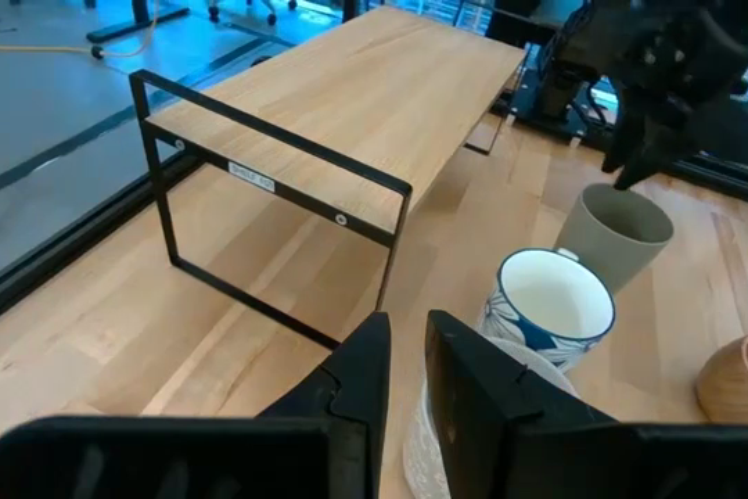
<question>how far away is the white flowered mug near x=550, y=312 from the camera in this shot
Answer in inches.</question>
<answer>12.0 in</answer>
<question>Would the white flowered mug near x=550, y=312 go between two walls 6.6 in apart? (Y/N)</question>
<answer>Y</answer>
